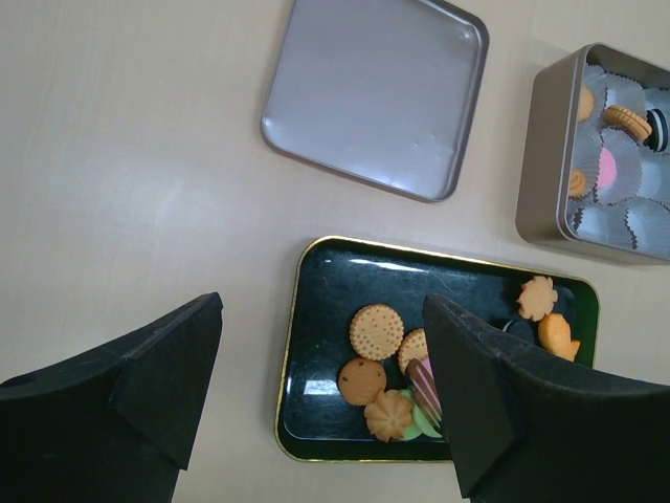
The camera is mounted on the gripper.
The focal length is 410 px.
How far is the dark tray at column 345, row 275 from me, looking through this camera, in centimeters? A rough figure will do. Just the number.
35
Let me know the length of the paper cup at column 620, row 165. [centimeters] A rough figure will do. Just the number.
7
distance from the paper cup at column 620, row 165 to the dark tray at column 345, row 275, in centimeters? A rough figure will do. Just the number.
31
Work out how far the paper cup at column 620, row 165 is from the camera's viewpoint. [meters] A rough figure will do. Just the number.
0.42
